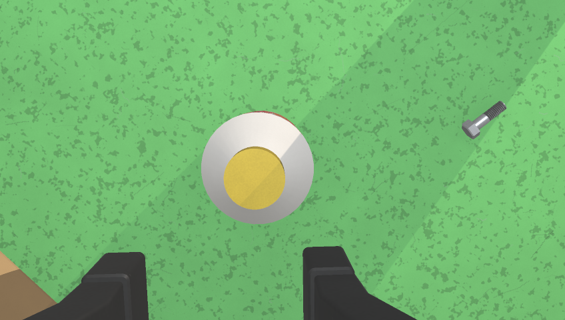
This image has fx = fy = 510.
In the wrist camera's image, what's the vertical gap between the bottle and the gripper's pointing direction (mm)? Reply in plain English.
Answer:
The up/down move of the end effector in its own frame that lines it up with the bottle is 12 mm up.
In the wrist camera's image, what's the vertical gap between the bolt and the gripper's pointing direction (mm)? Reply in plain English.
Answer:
The up/down move of the end effector in its own frame that lines it up with the bolt is 27 mm up.
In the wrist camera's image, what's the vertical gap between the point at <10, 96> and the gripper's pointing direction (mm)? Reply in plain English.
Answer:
The up/down move of the end effector in its own frame that lines it up with the point at <10, 96> is 44 mm up.
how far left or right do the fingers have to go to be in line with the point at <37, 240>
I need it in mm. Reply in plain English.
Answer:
Measured left/right from the fingertips, the point at <37, 240> sits 161 mm to the left.
